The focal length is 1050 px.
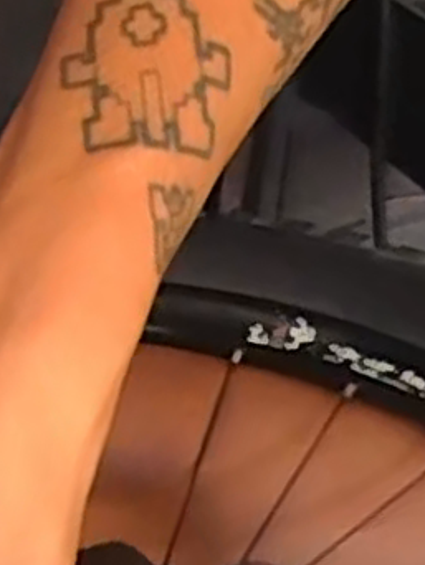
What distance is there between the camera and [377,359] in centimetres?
44.9

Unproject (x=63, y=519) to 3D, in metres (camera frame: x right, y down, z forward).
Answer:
(-0.033, 0.052, 0.229)

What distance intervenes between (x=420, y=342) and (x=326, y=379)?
4.3cm

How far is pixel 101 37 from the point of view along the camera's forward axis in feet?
0.875

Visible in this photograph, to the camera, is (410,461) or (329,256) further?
(329,256)

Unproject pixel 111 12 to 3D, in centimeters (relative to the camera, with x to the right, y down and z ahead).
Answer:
(-2.6, -6.8, 26.9)

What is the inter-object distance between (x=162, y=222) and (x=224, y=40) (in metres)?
0.052

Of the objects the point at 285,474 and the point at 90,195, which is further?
the point at 285,474

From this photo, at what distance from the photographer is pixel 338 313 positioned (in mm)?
467

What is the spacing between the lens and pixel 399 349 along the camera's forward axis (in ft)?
1.470

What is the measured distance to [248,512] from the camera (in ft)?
1.387

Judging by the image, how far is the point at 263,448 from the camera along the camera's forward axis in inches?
17.14

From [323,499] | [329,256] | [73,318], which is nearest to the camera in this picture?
[73,318]

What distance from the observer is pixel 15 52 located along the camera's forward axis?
1.734 feet

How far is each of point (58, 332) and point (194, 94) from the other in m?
0.072

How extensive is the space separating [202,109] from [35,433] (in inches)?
3.64

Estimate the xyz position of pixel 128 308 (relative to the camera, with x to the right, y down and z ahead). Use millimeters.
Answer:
(-20, 6, 245)

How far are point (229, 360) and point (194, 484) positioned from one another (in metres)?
0.066

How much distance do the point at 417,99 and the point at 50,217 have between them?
24.42 inches

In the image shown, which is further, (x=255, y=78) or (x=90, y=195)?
(x=255, y=78)

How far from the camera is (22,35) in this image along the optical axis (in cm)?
52.5

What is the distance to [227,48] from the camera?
271 mm

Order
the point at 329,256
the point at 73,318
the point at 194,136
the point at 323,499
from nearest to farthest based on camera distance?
the point at 73,318, the point at 194,136, the point at 323,499, the point at 329,256
